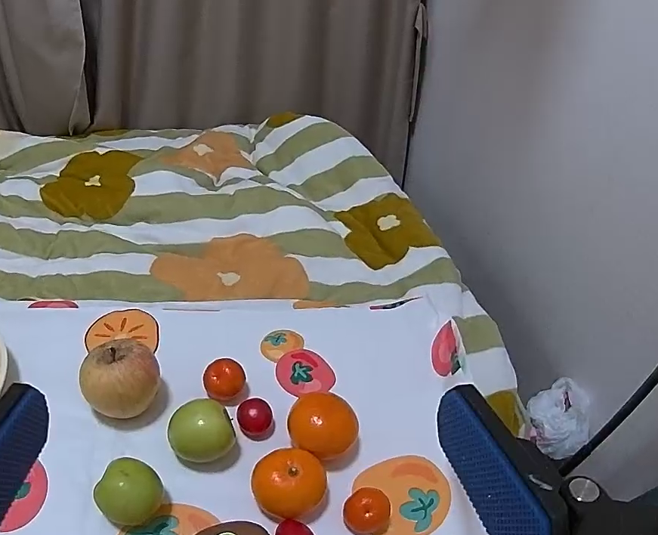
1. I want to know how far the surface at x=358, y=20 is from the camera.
129.9 cm
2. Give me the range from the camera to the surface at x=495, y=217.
110.2 cm
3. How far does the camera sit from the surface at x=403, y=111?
146.6 cm
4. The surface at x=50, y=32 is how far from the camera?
96.0 cm
